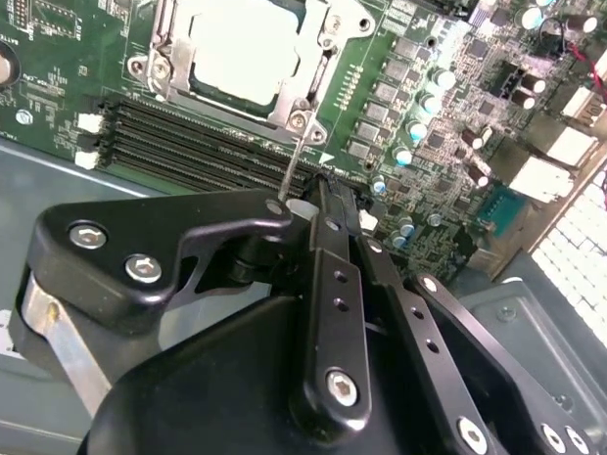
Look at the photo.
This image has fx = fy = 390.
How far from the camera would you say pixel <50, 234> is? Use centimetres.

About 7.0 centimetres.

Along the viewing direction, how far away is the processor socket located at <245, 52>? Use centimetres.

I'd say 17.3 centimetres.

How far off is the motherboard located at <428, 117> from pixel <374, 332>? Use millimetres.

The distance is about 137 millimetres.

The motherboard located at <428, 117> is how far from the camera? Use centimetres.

I'd estimate 19.4 centimetres.

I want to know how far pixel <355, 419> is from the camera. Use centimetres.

It's roughly 6.2 centimetres from the lens.

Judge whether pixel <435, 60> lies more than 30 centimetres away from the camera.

no

